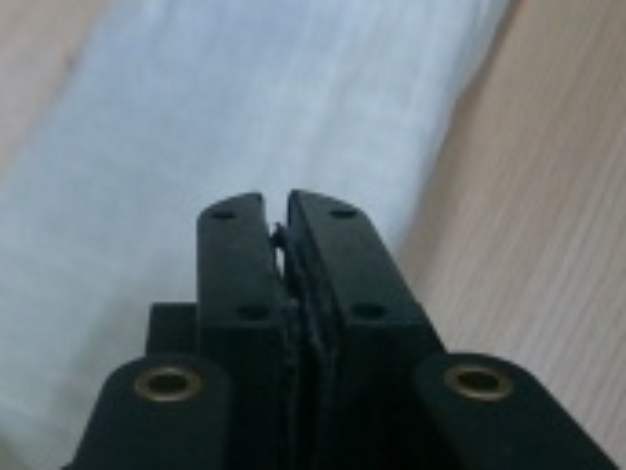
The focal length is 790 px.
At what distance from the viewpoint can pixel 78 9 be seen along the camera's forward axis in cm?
17.0

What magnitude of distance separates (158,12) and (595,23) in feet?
0.344

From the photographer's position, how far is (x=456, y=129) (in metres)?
0.178

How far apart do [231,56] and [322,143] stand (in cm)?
2.8

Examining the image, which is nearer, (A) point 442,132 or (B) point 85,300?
(B) point 85,300

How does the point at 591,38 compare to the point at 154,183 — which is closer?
the point at 154,183

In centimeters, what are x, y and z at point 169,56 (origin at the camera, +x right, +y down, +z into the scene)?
(-3.1, -3.8, 16.9)

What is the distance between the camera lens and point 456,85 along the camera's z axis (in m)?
0.181

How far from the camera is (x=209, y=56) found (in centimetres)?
17.1

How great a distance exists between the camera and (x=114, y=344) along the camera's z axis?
0.441ft

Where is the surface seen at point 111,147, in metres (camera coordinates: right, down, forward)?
(-0.041, -0.018, 0.157)

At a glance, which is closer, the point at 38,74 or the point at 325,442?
the point at 325,442

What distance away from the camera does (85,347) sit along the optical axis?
135 mm

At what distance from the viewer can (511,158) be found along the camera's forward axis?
17.8 cm

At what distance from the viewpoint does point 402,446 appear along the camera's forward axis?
79 millimetres

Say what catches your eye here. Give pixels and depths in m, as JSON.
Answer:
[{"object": "cloth", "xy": [249, 132], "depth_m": 0.165}]

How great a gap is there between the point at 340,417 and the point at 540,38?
0.460 feet

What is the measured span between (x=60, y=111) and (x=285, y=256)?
74 millimetres
